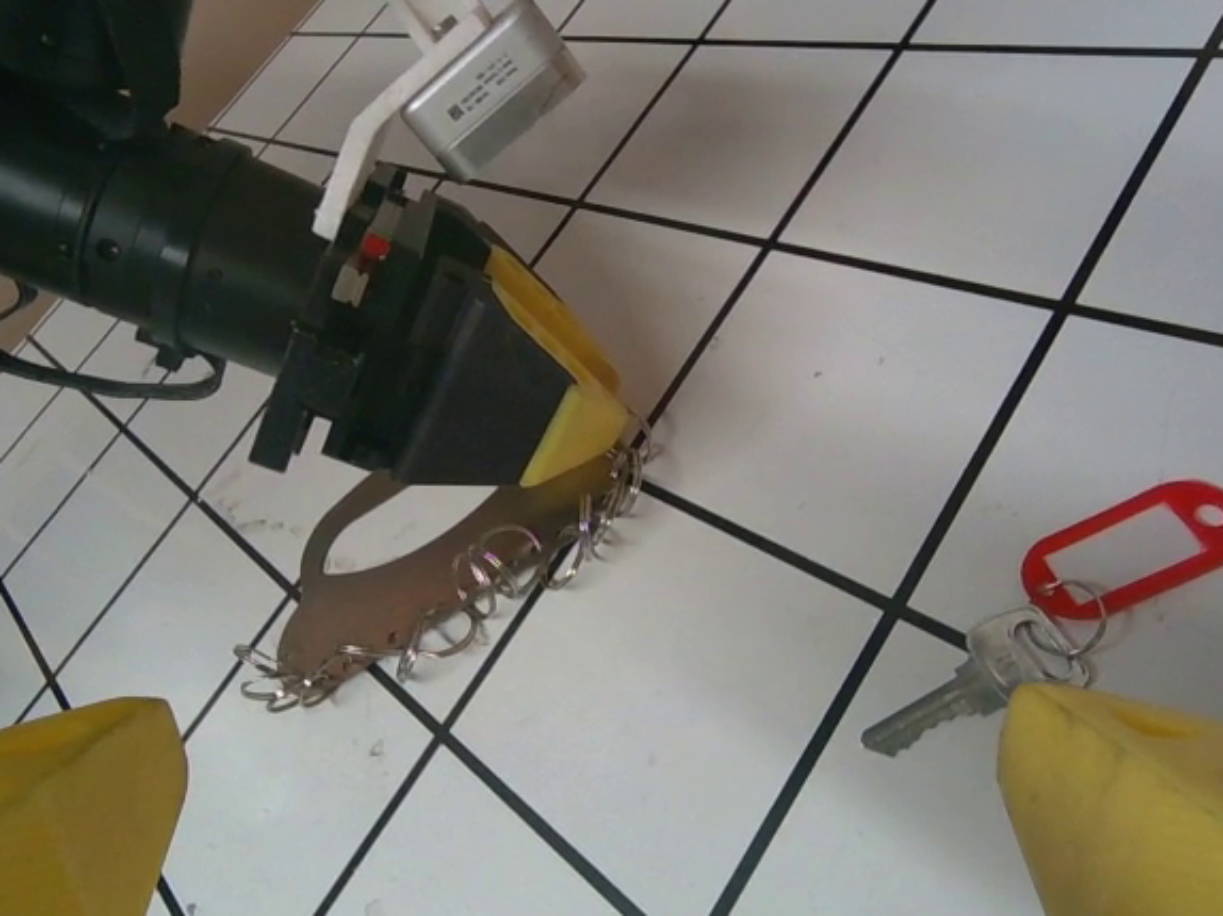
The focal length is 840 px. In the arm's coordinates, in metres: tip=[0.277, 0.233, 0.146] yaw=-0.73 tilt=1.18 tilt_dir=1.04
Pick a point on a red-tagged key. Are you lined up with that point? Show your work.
Red-tagged key: pixel (1215, 518)
Where the gripper would land if it went straight down: (857, 906)
Gap right in the picture ~ 0.100 m
Gap up in the picture ~ 0.070 m
Picture right, in the arm's axes = (cos(yaw), sin(yaw)) = (cos(-0.73), sin(-0.73)) = (0.745, -0.667)
Picture up, in the arm's axes = (-sin(yaw), cos(yaw)) = (0.667, 0.745)
Move = gap right * picture right + gap up * picture up = 0.100 * (0.745, -0.667) + 0.070 * (0.667, 0.745) = (0.121, -0.015) m
Target = tip + move = (0.277, 0.233) + (0.121, -0.015) = (0.398, 0.218) m
Length of the move = sqrt(0.121**2 + (-0.015)**2) = 0.122 m
Lined up (within 0.02 m)? 0.122 >= 0.02, so no
